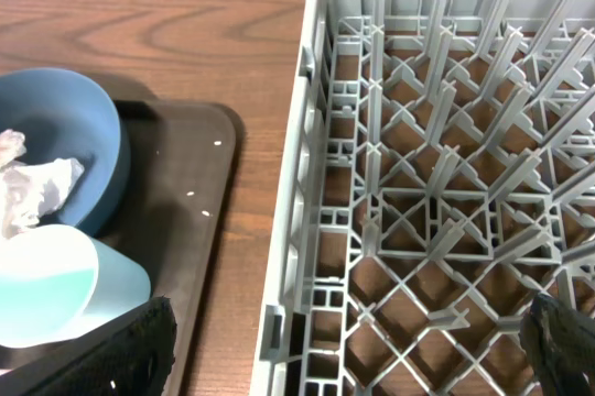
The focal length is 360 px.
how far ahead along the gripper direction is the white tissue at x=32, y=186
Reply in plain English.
Approximately 7.8 inches.
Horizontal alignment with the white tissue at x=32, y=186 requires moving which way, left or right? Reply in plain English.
Left, no doubt.
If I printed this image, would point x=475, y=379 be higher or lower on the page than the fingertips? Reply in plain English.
Point x=475, y=379 is lower in the image.
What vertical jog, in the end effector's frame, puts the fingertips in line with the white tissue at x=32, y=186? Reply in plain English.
Move 1.7 inches down.
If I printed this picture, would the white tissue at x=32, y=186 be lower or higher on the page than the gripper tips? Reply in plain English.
The white tissue at x=32, y=186 is higher in the picture.
